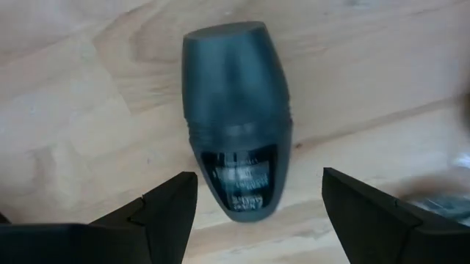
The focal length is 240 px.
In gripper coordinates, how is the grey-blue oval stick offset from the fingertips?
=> 9 mm to the left, 27 mm up and 3 mm forward
